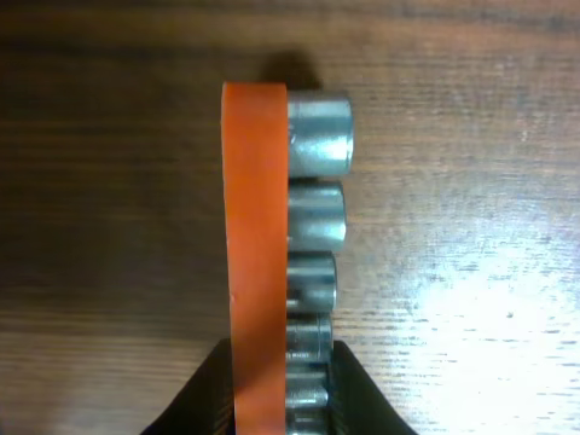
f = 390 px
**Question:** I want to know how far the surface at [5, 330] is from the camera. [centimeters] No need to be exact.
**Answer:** I'd estimate 10 cm.

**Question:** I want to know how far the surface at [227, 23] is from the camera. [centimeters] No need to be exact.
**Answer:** I'd estimate 8 cm.

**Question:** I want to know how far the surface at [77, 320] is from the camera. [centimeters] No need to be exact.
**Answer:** I'd estimate 10 cm.

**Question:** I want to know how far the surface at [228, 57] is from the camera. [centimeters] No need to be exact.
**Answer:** I'd estimate 8 cm.

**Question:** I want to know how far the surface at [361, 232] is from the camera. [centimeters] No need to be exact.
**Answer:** I'd estimate 9 cm.

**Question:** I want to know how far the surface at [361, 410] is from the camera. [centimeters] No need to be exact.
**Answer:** I'd estimate 6 cm.

